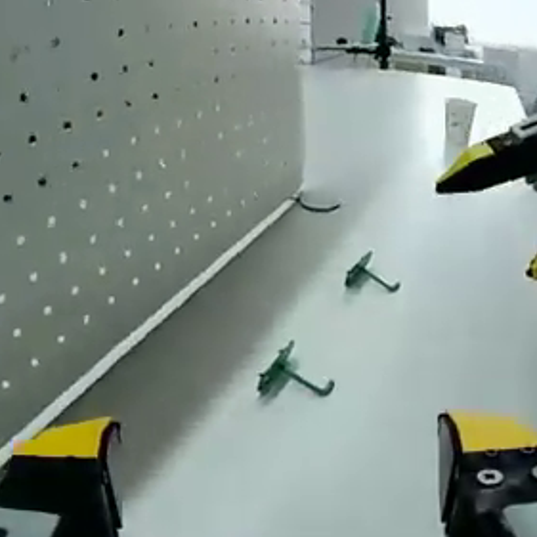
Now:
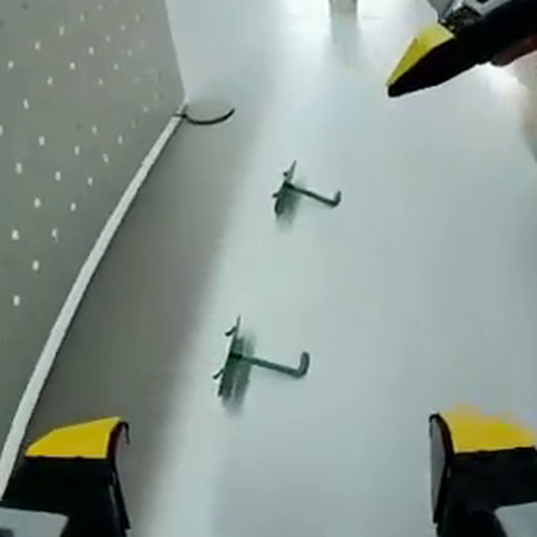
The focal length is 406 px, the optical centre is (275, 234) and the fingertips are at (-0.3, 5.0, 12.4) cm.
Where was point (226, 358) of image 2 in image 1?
[272, 364]
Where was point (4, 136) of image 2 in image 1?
[141, 181]
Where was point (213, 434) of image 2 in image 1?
[244, 422]
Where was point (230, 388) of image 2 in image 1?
[268, 390]
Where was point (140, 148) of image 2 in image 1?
[254, 214]
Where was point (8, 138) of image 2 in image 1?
[142, 185]
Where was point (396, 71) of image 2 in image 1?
[445, 174]
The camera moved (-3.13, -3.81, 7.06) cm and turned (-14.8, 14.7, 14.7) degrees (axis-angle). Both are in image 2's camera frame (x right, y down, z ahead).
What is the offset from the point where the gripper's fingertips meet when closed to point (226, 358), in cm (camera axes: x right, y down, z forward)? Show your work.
Same point in image 1: (272, 364)
Lens distortion: small
With the camera's turn undone = (272, 364) rotated by (14.8, -14.7, -14.7) degrees = (188, 267)
Disparity in y = 267 − 358 = -91 px
Pixels from centre = 267 − 234 = 33 px
Depth = (focal length × move down − pixels from centre × move ahead) / disparity = (406 × (-3.81) − 33 × 7.06) / (-91) = (-1546.86 − 232.98) / (-91) = -1779.84 / (-91) = 19.6 cm
Right of the camera ≈ -2.5 cm
Down from the camera ≈ 6.3 cm
Offset = (right, down, depth) − fingertips = (-2.5, 6.3, 19.6) − (-0.3, 5.0, 12.4) = (-2.2, 1.3, 7.2) cm
If I closed now, would that point be between the fingertips? no
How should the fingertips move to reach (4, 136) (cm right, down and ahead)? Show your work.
Same point in image 1: (141, 181)
Lens distortion: too large to triangulate
Estimated depth ≈ 17.3 cm
Right of the camera ≈ -14.2 cm
Down from the camera ≈ -5.1 cm
Offset = (right, down, depth) − fingertips = (-14.2, -5.1, 17.3) − (-0.3, 5.0, 12.4) = (-13.9, -10.1, 4.9) cm
If I closed now, would that point be between the fingertips? no
